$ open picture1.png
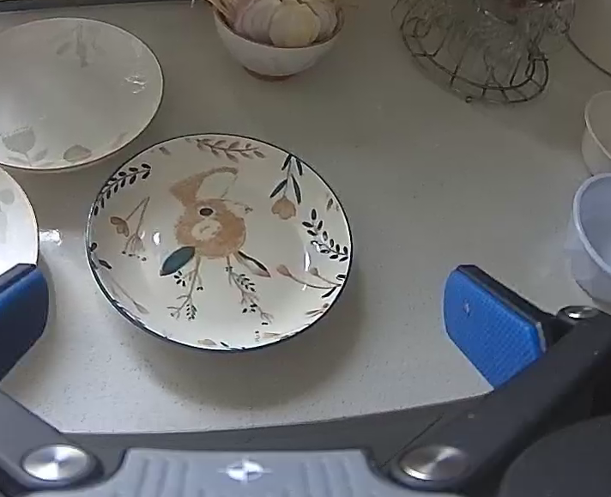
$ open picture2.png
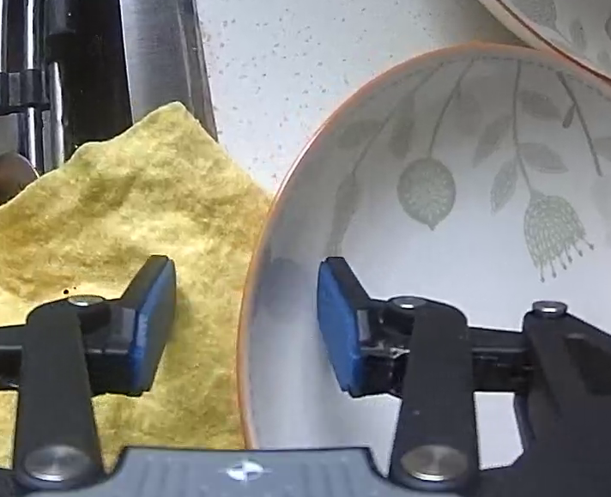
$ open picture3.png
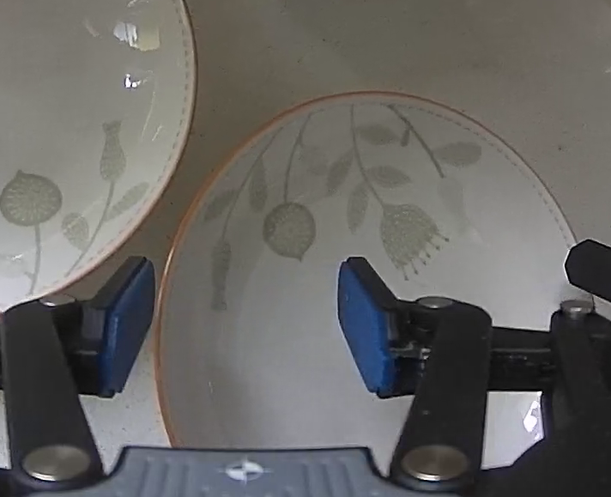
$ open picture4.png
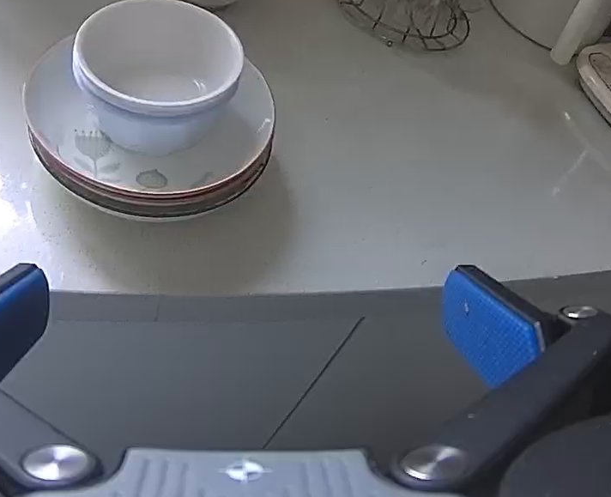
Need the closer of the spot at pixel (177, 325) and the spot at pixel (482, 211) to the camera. the spot at pixel (177, 325)
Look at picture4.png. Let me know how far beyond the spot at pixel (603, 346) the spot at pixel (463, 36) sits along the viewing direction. roughly 24.4in
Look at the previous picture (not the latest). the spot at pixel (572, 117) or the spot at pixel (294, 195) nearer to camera the spot at pixel (294, 195)
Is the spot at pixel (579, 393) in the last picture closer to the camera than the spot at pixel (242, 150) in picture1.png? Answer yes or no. yes
